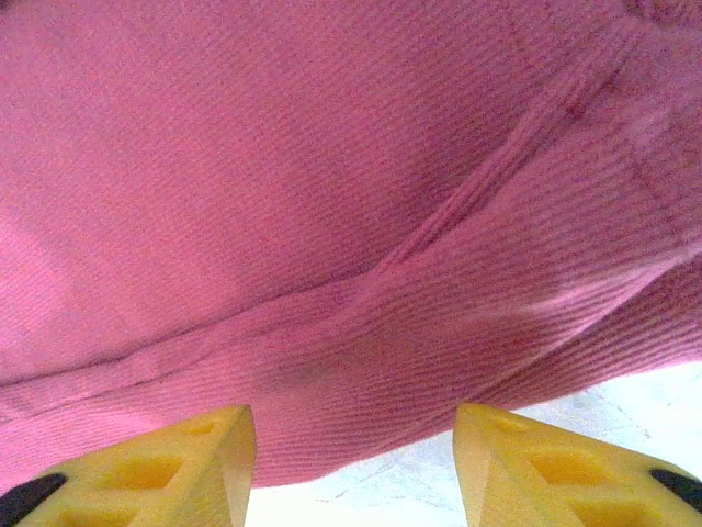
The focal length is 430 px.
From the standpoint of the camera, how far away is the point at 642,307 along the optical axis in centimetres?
8.7

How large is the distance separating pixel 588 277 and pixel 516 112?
36mm

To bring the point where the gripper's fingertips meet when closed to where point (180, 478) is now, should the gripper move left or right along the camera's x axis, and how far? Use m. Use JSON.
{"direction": "left", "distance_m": 0.026}

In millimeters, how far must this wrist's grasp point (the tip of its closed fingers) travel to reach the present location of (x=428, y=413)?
25

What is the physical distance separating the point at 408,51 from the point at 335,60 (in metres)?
0.016

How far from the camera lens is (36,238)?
0.141m

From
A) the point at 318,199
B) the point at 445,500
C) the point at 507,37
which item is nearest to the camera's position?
the point at 507,37

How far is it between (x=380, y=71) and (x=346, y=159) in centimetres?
2.0

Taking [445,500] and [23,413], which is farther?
[23,413]

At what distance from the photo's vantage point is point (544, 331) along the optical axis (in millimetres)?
91

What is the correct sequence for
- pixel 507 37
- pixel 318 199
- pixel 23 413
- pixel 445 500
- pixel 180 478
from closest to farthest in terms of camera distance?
pixel 180 478, pixel 507 37, pixel 318 199, pixel 445 500, pixel 23 413

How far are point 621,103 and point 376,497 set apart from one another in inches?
5.09

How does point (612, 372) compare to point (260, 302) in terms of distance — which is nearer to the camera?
point (612, 372)

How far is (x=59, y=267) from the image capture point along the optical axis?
14.3 cm

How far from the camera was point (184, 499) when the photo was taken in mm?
59

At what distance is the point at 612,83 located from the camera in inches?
3.08

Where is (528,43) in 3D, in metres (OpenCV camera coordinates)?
(0.035, -0.043, 0.082)

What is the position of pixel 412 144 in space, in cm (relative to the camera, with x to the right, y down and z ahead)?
(1.5, -2.7, 9.6)

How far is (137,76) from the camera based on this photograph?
109 mm

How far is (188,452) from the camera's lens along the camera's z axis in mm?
70

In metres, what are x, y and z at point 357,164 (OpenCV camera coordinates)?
(0.003, -0.024, 0.101)

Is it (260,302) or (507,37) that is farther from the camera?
(260,302)

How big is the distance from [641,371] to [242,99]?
110mm

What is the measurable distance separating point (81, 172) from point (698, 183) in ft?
0.485

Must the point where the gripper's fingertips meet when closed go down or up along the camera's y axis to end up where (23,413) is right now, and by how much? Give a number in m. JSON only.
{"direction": "down", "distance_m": 0.024}

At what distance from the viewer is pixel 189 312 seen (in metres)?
0.134

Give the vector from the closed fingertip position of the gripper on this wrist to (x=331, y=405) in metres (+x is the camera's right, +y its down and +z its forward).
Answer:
(-0.005, 0.003, 0.025)
